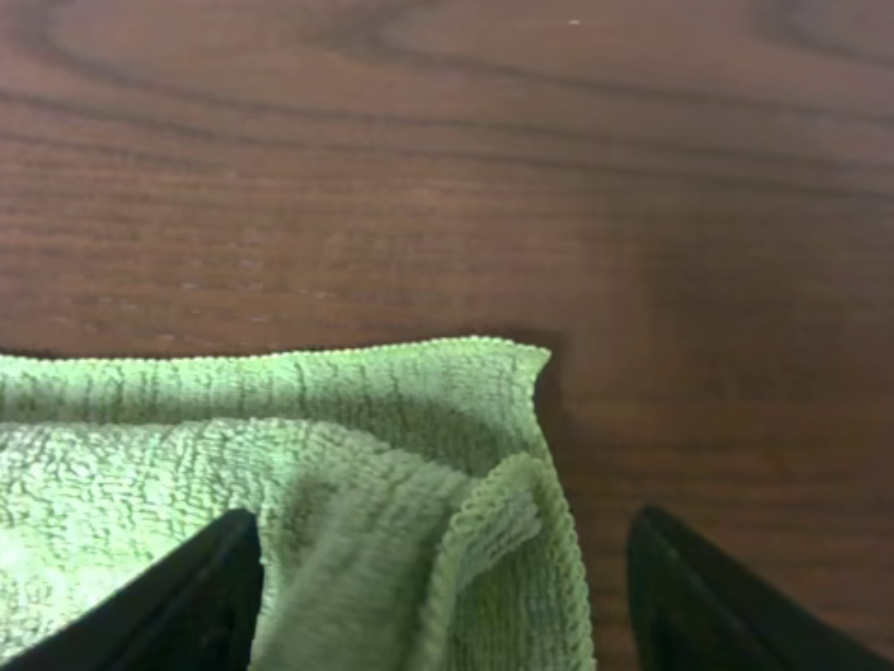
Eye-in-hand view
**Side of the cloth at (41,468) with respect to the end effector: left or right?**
left

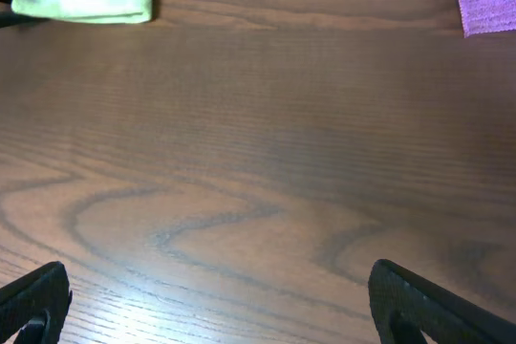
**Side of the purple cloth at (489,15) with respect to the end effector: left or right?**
right

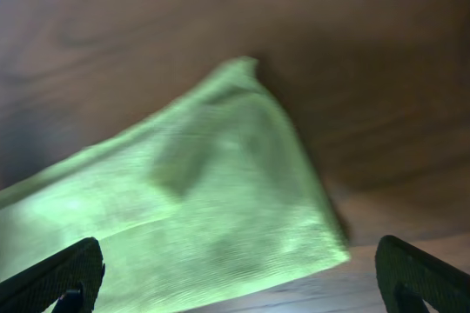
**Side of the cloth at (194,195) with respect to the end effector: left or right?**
left

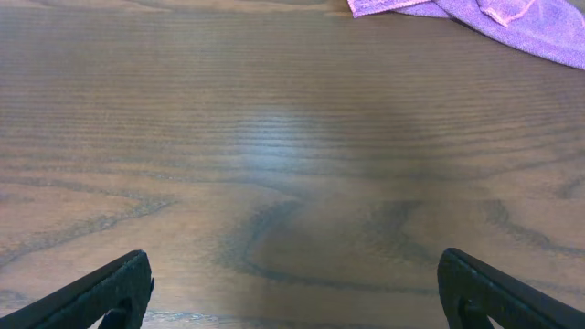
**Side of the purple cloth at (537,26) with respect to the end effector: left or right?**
right

